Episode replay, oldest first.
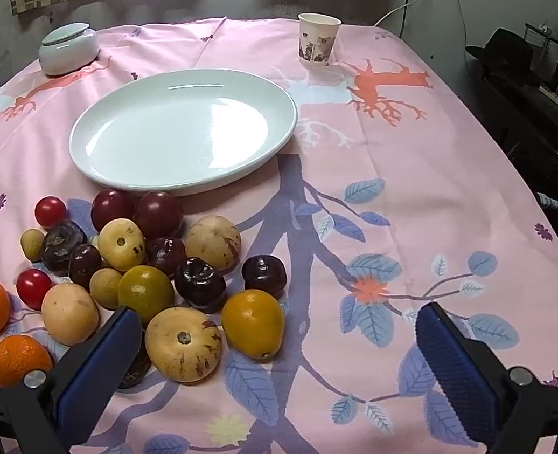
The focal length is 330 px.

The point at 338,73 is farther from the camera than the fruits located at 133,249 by 267mm.
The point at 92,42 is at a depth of 529mm.
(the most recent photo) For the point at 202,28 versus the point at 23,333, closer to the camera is the point at 23,333.
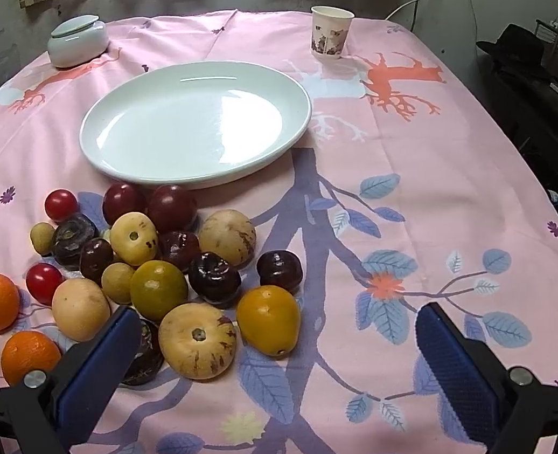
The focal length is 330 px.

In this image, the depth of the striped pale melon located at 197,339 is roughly 177mm.
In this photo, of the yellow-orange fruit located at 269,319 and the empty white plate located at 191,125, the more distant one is the empty white plate.
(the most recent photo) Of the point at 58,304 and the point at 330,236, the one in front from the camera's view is the point at 58,304.
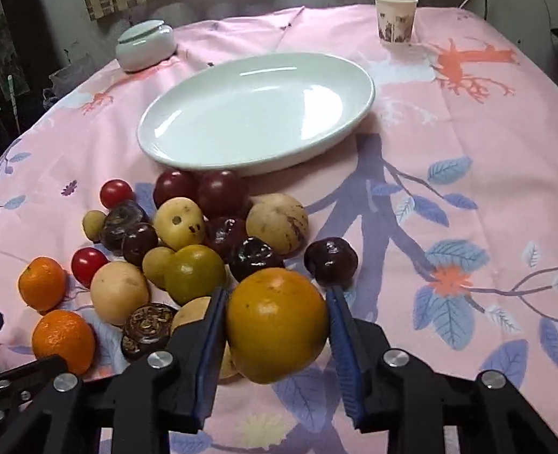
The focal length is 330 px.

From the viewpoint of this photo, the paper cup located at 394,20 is 420mm away.
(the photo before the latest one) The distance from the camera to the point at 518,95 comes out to 837mm.
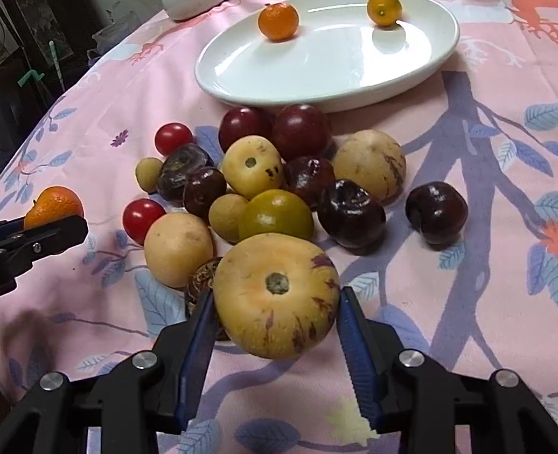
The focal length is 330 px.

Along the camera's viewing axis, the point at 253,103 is 222mm out.
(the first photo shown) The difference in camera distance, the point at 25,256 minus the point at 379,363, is 34mm.
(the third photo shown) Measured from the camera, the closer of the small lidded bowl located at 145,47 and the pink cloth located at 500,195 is the pink cloth.
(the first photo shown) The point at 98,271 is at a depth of 212mm.
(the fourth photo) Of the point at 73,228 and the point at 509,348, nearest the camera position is the point at 509,348.
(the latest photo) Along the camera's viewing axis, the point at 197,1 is 521mm out.
